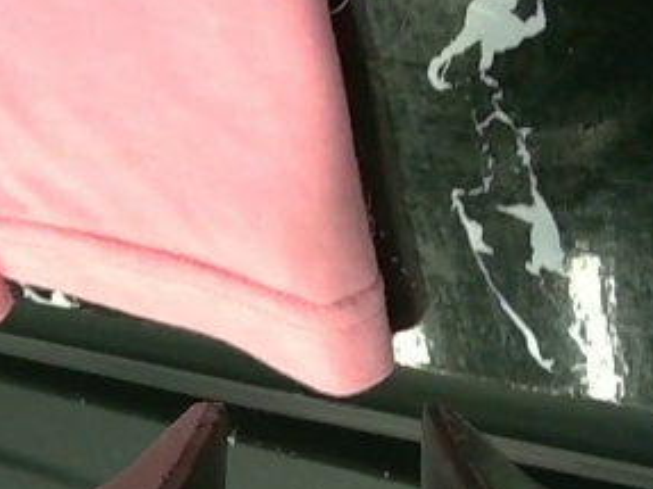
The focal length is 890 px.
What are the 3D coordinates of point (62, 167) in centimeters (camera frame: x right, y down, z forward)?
(-6.1, -1.8, 20.7)

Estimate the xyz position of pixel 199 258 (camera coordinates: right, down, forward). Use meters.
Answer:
(-0.028, 0.003, 0.199)

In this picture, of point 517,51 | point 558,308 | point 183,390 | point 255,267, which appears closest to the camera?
point 517,51

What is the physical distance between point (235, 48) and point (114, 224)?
0.220 feet

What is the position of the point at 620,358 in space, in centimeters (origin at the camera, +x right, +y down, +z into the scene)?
(5.4, 2.1, 16.4)

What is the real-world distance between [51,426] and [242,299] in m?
0.155

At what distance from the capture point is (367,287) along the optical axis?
177 mm

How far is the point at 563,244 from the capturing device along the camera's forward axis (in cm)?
15.4

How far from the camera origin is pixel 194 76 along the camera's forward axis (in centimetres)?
16.9

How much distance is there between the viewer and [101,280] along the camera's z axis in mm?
222

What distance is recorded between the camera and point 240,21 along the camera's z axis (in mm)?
155

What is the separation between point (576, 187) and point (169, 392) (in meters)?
0.161

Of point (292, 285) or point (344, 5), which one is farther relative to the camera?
point (292, 285)

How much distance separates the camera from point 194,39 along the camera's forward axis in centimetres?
16.3

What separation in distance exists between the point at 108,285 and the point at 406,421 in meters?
0.081

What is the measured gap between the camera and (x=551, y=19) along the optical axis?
0.130 m

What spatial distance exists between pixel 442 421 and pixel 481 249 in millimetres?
41

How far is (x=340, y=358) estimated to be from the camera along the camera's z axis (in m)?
0.183

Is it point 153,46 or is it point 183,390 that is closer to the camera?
point 153,46

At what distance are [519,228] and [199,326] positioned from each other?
3.29 inches

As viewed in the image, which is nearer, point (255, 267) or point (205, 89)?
point (205, 89)

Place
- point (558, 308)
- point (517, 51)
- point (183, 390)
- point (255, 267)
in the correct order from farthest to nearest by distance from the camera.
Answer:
point (183, 390) > point (255, 267) > point (558, 308) > point (517, 51)

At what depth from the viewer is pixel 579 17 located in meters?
0.128
